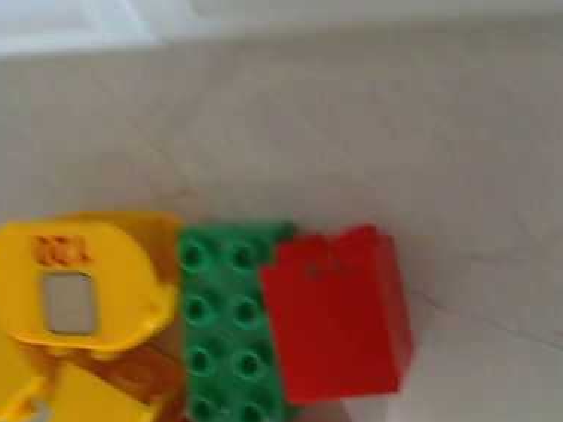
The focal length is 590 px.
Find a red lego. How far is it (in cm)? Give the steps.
Location: (334, 303)
Edges: (322, 237), (353, 396)
Apparent size = √((353 − 322)² + (396 − 237)²) = 162 px
Real size ≈ 4.3 cm
Depth = focal length × real size / apparent size = 590 × 4.3 / 162 = 15.7 cm
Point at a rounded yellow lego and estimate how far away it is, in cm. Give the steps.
Location: (67, 284)
Edges: (68, 351), (86, 217)
Apparent size = √((86 − 68)² + (351 − 217)²) = 135 px
Real size ≈ 4.2 cm
Depth = focal length × real size / apparent size = 590 × 4.2 / 135 = 18.4 cm
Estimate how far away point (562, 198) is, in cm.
16.3
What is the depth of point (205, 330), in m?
0.174
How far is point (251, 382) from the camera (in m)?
0.175
